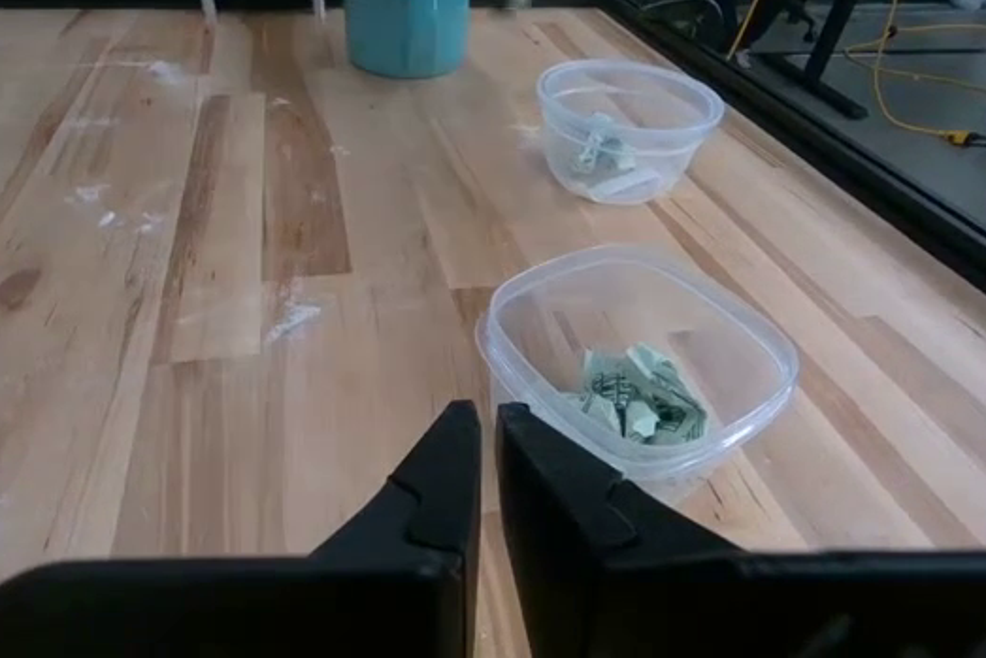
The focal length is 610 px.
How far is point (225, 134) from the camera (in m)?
0.405
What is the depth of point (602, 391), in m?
0.223
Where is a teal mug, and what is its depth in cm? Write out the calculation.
Pixel: (408, 14)
Edges: (347, 29), (466, 29)
Apparent size = 466 - 347 = 119 px
Actual size ~ 9.5 cm
Depth = focal length * actual size / apparent size = 610 * 9.5 / 119 = 48.7 cm
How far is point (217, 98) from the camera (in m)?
0.445
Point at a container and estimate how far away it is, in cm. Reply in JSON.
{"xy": [666, 306], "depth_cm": 29.6}
